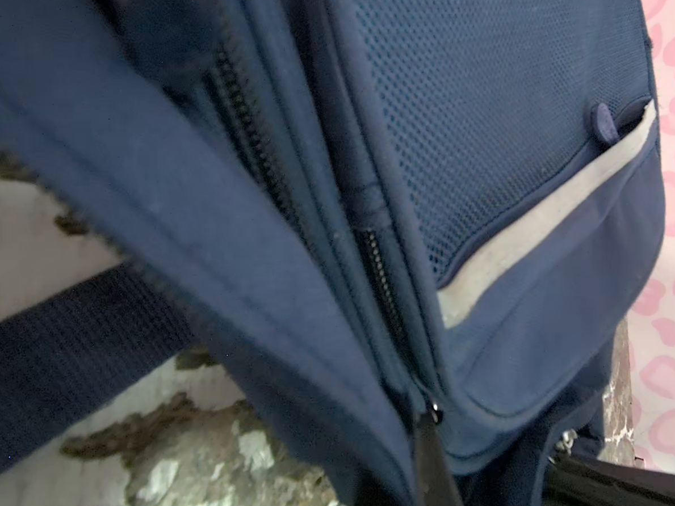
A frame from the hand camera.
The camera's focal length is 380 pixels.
1. What's the range from the camera to the point at (297, 7)? A rough figure will do.
65 millimeters
2. What's the range from the camera to the dark zip slider at (435, 414)? A rough figure will do.
91 millimeters
3. What's the range from the camera to the point at (424, 68)? A rough figure will do.
78 millimeters
